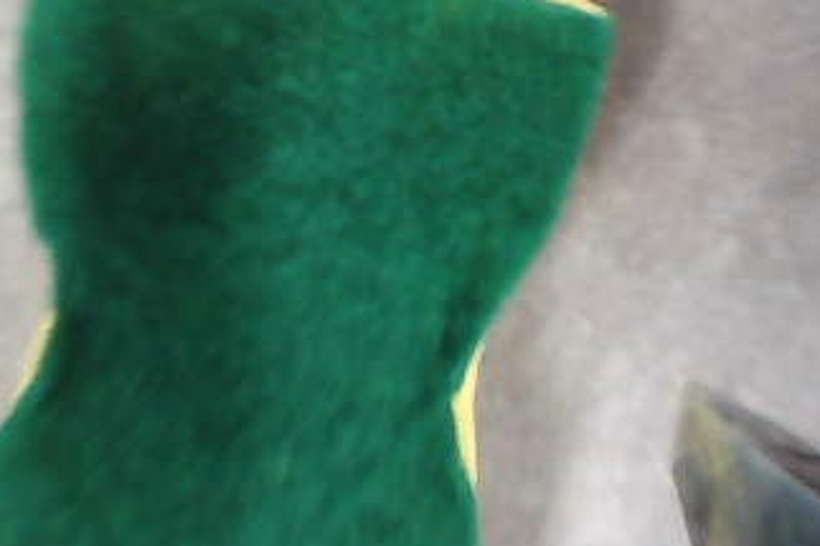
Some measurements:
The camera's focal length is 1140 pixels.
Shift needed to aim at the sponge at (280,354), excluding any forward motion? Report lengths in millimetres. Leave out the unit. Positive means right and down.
[-5, -8]
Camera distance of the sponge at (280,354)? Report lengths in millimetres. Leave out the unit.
131
